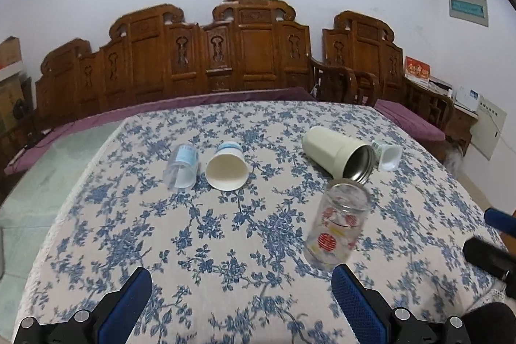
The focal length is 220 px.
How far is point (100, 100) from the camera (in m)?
1.199
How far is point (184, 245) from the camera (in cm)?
30.3
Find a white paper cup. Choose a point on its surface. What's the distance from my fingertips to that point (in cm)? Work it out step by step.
Where the fingertips would meet: at (241, 262), depth: about 13.1 cm
White paper cup: at (227, 169), depth: about 36.4 cm
Ahead = object depth - fingertip depth = 36.4 - 13.1 = 23.3 cm
Right of the fingertips: about -2.4 cm
Down from the fingertips: about -9.1 cm
Total distance = sqrt(ahead^2 + right^2 + down^2) = sqrt(23.3^2 + (-2.4)^2 + (-9.1)^2) = 25.1 cm
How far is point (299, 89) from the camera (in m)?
1.236
